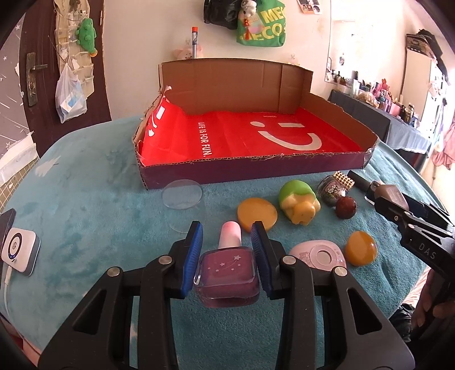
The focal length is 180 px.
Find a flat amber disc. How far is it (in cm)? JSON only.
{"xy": [257, 213], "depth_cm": 15.5}
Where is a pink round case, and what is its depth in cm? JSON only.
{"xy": [318, 253], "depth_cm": 11.4}
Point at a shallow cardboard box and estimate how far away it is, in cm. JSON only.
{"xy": [256, 171], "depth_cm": 20.1}
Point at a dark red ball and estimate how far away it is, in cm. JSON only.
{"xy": [346, 207], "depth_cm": 15.9}
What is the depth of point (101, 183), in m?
0.200
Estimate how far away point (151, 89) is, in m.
1.074
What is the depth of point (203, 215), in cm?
17.1
